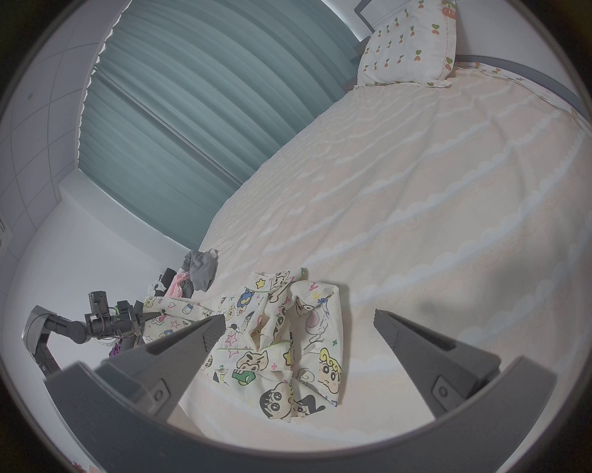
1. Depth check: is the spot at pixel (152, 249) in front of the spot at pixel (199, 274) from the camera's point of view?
no
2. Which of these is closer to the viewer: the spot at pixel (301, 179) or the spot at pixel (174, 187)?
the spot at pixel (301, 179)
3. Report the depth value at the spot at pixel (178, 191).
161 cm
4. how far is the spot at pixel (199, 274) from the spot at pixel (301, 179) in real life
51 cm
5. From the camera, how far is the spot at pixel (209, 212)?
186 cm
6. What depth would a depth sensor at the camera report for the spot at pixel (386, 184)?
22 cm
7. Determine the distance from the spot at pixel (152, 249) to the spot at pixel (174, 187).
110 cm
